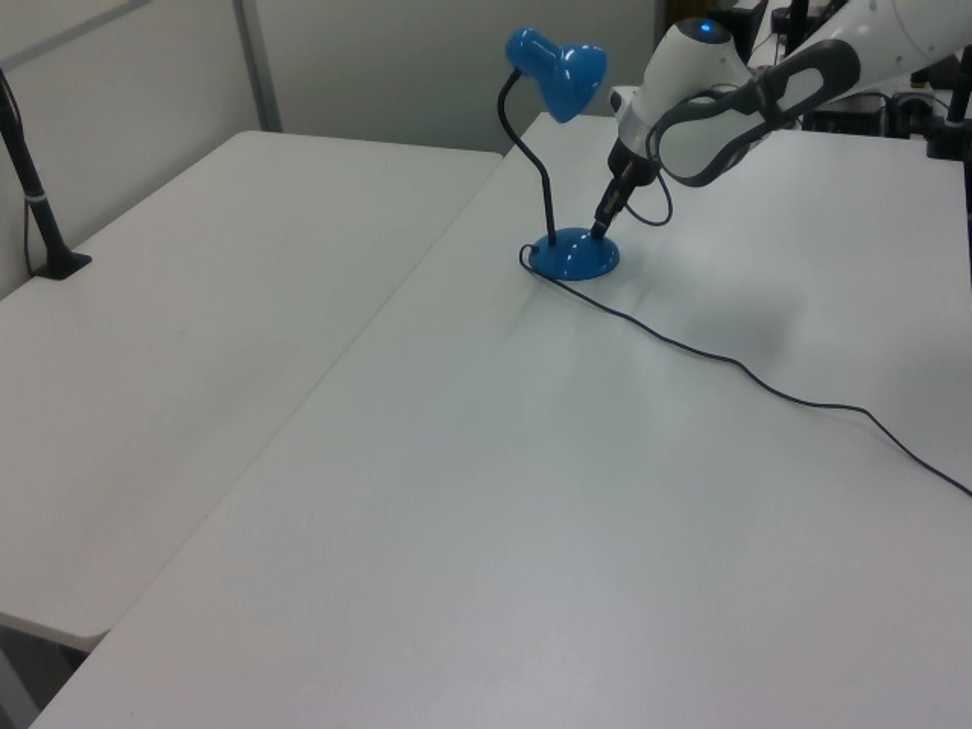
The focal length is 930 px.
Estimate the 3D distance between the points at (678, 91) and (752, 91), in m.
0.150
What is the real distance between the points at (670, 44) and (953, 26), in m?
0.331
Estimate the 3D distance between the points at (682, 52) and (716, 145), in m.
0.141
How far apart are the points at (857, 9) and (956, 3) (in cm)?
9.8
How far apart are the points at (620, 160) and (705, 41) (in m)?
0.208
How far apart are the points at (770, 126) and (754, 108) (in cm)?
2.8
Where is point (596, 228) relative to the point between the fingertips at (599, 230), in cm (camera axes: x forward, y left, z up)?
-1.8, 0.7, 0.0
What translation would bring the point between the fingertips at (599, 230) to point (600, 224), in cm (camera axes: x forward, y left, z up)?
-2.7, 0.1, 0.5
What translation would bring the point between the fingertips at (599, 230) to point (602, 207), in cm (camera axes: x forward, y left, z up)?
-10.7, 0.9, 1.7
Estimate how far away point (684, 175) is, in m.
1.119
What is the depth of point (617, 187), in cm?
130.9
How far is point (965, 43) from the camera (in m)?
0.942
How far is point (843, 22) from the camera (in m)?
0.977
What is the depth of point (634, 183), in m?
1.296
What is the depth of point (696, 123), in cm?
108.2
